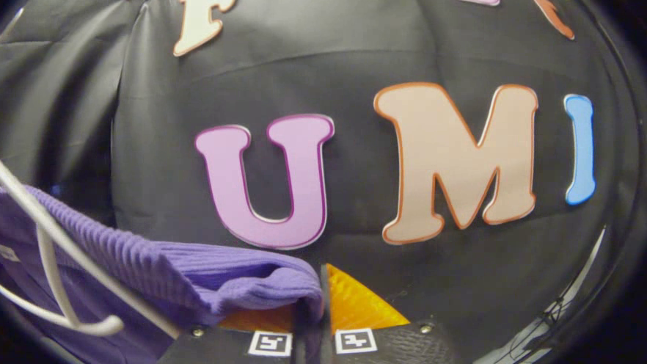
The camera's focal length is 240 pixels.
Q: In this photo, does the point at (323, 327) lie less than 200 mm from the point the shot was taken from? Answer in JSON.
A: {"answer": true}
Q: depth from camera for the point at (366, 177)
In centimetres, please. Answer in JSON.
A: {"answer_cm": 37.7}
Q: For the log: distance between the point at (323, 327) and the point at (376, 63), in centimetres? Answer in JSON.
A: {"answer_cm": 41.4}
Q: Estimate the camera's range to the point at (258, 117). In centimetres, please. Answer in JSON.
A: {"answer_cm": 40.9}
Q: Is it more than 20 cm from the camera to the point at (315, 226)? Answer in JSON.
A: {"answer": true}
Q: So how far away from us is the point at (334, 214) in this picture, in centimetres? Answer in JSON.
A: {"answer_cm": 40.2}
